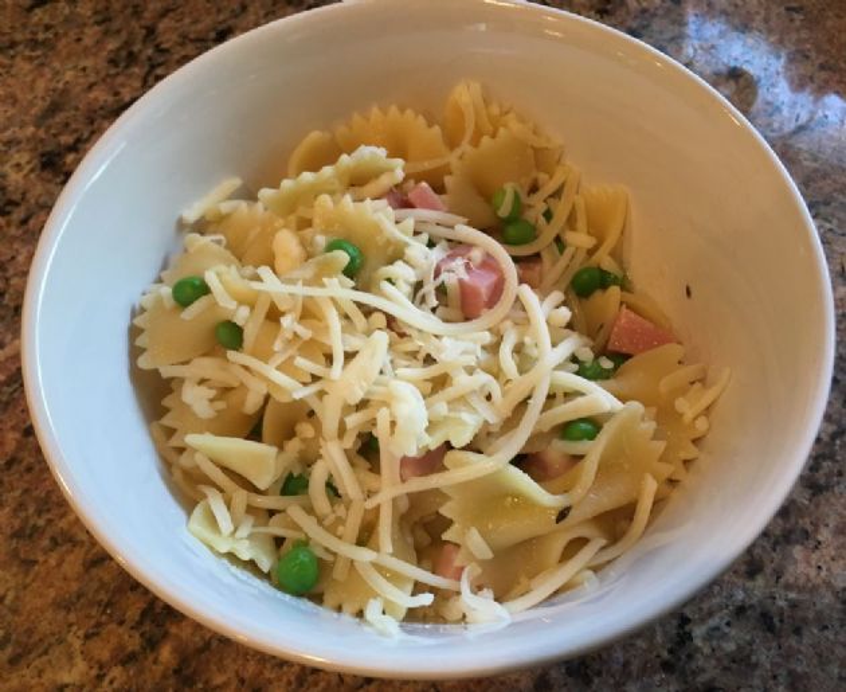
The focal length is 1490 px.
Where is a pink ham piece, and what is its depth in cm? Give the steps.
Location: (474, 281)
Endpoints: (455, 247), (490, 307)
Size in pixels = √((490 - 455)² + (307 - 247)²) = 69 px
True size ≈ 1.6 cm
Distance = focal length × true size / size in pixels = 1490 × 1.6 / 69 = 34.6 cm
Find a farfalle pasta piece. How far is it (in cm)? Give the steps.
Location: (337, 180)
Endpoints: (262, 202), (403, 161)
Size in pixels = √((403 - 262)² + (202 - 161)²) = 147 px
True size ≈ 3.5 cm
Distance = focal length × true size / size in pixels = 1490 × 3.5 / 147 = 35.5 cm
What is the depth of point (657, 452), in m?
0.323
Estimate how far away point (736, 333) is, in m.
0.330
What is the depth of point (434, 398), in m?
0.321
